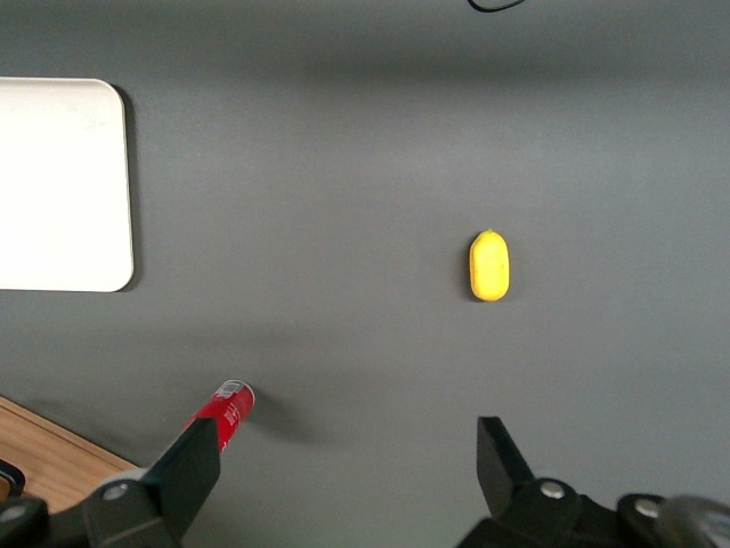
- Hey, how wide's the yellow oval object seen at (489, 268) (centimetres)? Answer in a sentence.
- Side to side, the width of the yellow oval object seen at (489, 268) is about 4.4 cm.
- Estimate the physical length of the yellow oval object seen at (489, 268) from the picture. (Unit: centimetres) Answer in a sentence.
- Physically, the yellow oval object seen at (489, 268) is about 8.6 cm in length.
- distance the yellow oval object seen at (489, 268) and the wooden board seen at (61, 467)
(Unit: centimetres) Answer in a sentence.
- The segment joining the yellow oval object seen at (489, 268) and the wooden board seen at (61, 467) has a length of 59.4 cm.
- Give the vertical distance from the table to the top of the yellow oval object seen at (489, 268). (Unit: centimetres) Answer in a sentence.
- The top of the yellow oval object seen at (489, 268) is 5.0 cm above the table.
